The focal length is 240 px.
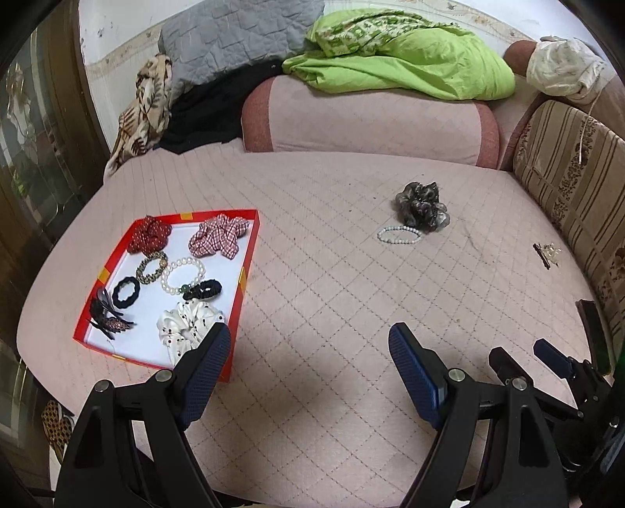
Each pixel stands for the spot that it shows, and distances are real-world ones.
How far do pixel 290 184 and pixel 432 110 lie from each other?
0.464m

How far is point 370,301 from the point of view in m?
0.291

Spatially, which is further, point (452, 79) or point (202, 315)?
point (452, 79)

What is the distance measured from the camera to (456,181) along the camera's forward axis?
1.580ft

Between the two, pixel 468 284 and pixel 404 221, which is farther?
pixel 404 221

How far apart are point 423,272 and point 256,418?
28.3 centimetres

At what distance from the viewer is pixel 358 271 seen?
1.064ft

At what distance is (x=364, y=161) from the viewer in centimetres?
54.0

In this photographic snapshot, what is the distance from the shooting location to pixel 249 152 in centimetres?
61.6

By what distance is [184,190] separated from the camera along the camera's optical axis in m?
0.488

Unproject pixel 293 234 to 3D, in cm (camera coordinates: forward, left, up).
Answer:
(37.7, 2.7, 4.3)

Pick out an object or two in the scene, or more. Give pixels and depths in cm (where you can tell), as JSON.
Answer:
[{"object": "hairpin", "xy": [544, 254]}, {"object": "quilted pink bed", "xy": [332, 274], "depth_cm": 32.3}, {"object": "red tray", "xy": [250, 250], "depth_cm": 33.5}, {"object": "red scrunchie", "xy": [150, 235], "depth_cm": 34.1}, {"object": "grey scrunchie", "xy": [421, 209], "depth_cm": 35.0}, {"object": "checked scrunchie", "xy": [218, 236], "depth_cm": 33.2}]

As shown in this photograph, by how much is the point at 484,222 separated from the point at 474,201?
7.2cm

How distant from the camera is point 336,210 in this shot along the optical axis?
0.411 metres

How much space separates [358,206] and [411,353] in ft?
1.184

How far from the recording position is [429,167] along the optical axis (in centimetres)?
52.5

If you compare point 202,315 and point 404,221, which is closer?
point 202,315

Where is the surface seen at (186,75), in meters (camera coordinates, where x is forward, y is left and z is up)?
(0.527, 0.409, 0.610)
